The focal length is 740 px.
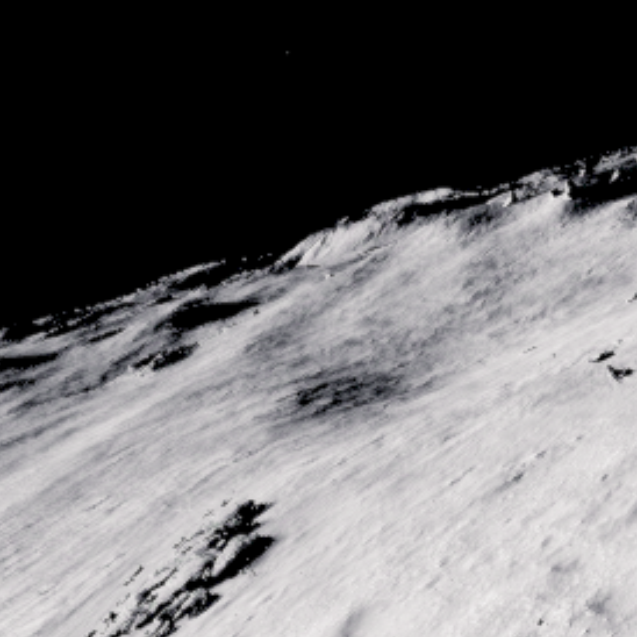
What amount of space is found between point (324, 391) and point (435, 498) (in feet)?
130

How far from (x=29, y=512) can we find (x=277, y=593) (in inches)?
1515

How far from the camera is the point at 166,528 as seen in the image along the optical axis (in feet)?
96.6

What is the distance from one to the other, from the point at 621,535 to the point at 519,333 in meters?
50.2

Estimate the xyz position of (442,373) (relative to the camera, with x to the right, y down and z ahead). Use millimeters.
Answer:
(8285, 4086, 50593)

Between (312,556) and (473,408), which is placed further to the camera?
(473,408)

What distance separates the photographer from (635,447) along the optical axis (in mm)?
11638

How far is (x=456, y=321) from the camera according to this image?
7621cm

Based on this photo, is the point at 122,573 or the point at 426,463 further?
the point at 122,573

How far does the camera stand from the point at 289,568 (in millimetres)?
14693

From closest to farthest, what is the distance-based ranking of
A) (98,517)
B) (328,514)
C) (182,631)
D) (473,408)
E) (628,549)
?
(628,549) → (182,631) → (328,514) → (473,408) → (98,517)

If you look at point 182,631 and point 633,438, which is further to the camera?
point 182,631

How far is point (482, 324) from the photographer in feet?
230

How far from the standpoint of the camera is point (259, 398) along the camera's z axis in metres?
58.9

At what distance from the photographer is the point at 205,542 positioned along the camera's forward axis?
20.3 m

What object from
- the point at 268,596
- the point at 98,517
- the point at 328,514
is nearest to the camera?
the point at 268,596

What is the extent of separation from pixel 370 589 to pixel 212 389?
2715 inches

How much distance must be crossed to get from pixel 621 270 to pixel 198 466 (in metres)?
47.7

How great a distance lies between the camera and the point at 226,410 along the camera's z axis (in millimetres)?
57204

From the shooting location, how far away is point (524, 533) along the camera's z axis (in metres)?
10.2

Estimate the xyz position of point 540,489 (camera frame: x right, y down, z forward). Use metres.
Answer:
(3.54, 2.83, 11.85)

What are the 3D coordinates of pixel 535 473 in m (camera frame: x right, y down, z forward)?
(3.77, 2.79, 12.90)

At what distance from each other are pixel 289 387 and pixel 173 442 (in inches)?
600
